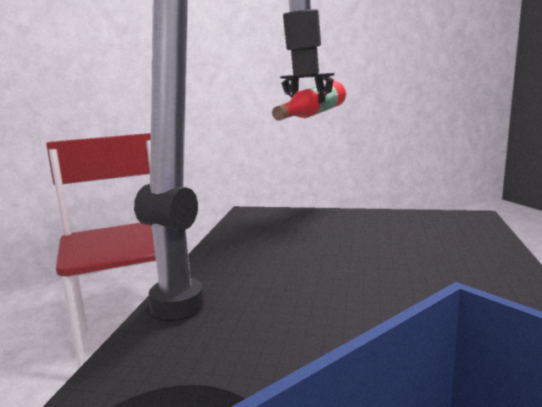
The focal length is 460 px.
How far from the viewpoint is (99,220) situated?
2.619 metres

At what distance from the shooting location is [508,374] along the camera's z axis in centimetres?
32.8

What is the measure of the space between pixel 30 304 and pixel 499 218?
7.285 feet

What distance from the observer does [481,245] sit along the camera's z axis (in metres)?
0.866

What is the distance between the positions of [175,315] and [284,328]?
15.4 centimetres

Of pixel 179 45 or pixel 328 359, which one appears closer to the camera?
pixel 328 359

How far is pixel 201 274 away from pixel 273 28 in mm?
2238

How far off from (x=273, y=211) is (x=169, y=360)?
1.989ft

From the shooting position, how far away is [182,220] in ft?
2.049

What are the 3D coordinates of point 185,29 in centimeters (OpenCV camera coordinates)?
(-11.2, -22.9, 60.8)

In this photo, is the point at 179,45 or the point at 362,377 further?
the point at 179,45

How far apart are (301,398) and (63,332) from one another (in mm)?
2101

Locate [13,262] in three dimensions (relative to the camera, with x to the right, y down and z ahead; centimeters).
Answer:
(-139.2, 31.9, 250.9)

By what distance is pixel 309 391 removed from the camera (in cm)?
25.8

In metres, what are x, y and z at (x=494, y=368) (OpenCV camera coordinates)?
(0.162, 0.119, 0.335)

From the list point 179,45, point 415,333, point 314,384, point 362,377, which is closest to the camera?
point 314,384

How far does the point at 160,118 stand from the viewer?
23.86 inches

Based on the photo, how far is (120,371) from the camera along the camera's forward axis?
21.43 inches

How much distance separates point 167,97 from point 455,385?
0.462 meters

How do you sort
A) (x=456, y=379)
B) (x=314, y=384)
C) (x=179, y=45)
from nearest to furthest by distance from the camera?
(x=314, y=384) < (x=456, y=379) < (x=179, y=45)

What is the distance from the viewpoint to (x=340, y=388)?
276 millimetres

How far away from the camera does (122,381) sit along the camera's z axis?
528mm

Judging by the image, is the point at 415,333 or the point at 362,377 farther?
the point at 415,333
